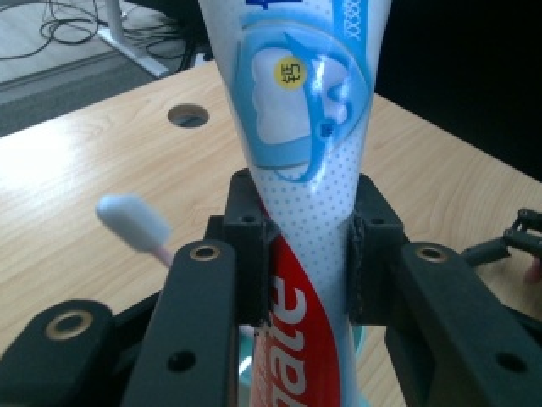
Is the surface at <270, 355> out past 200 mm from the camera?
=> Nope.
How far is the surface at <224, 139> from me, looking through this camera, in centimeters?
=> 41.9 cm.
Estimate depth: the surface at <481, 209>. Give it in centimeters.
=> 39.9 cm.
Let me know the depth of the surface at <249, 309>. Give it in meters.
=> 0.084 m.
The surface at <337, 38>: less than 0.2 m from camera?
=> Yep.
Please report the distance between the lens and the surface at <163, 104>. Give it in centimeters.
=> 44.9 cm.
